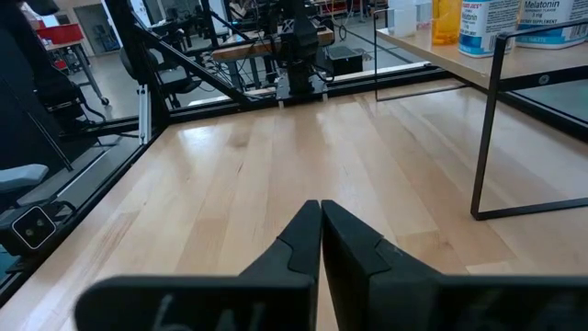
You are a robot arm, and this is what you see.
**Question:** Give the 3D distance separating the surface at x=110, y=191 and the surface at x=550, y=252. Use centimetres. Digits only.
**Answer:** 59.0

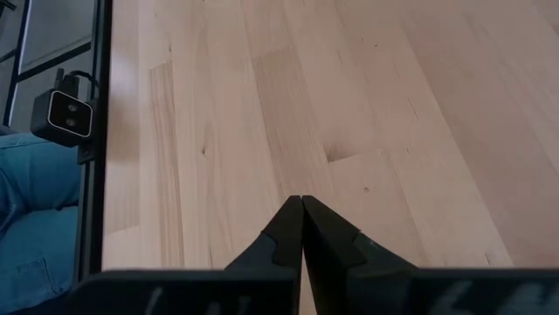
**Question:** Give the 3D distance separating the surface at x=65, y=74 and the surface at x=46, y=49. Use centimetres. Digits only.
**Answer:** 236.1

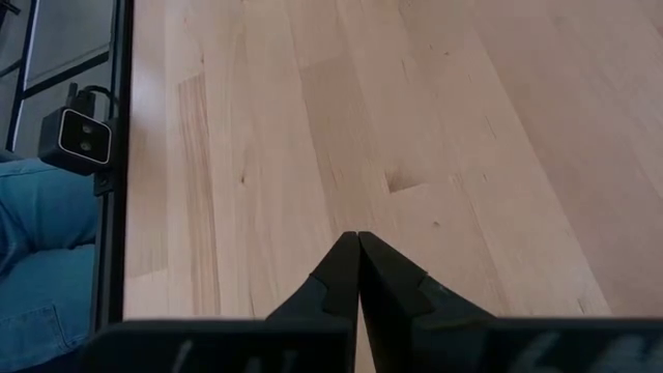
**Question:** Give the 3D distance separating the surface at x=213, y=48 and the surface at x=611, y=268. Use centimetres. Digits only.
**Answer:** 36.1

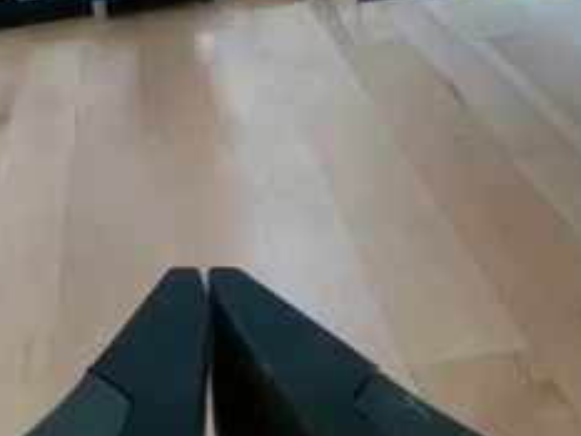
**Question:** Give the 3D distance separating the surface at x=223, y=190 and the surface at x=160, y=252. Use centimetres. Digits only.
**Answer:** 6.3

